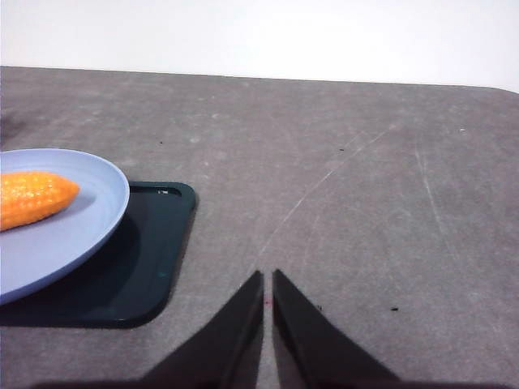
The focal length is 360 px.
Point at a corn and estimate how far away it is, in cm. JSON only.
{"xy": [33, 194], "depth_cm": 29.7}
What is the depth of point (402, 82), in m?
0.705
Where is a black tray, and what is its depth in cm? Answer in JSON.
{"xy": [119, 289], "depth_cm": 26.2}
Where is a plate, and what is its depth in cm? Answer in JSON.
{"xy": [40, 251], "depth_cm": 28.6}
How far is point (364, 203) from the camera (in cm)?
37.2
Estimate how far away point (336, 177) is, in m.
0.414
